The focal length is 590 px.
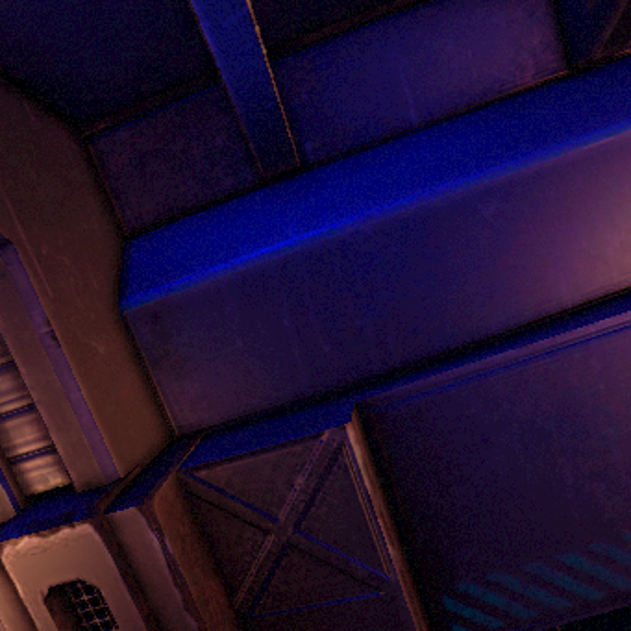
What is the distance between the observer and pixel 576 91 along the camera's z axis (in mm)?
1416

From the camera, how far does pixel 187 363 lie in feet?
4.44

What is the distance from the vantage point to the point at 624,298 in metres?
1.29

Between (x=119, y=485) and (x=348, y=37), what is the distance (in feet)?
3.54

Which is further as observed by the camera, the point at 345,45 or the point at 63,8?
the point at 345,45

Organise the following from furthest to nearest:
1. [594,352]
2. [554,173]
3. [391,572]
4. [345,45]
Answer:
[345,45], [554,173], [594,352], [391,572]

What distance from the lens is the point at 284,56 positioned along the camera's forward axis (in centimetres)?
142

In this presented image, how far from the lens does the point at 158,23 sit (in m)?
1.24

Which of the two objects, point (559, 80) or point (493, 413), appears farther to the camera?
point (559, 80)

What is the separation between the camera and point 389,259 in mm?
1295

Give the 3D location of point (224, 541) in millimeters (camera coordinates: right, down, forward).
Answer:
(-187, 470, 1163)

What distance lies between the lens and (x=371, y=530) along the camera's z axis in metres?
1.10

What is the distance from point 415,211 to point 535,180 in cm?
26

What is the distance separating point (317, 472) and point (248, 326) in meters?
0.38

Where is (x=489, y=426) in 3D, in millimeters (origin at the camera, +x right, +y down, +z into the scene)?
(363, 238, 1212)

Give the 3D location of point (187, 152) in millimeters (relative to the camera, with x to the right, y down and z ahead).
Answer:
(-297, -365, 1455)

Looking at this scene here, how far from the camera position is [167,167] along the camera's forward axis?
1.47 m

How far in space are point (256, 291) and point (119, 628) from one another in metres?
0.73

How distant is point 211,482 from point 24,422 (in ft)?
1.28

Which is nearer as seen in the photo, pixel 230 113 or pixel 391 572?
pixel 391 572

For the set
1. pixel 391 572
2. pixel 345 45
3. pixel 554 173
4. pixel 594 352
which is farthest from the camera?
pixel 345 45

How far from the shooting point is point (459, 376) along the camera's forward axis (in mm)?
1201

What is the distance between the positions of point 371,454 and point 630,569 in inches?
25.4
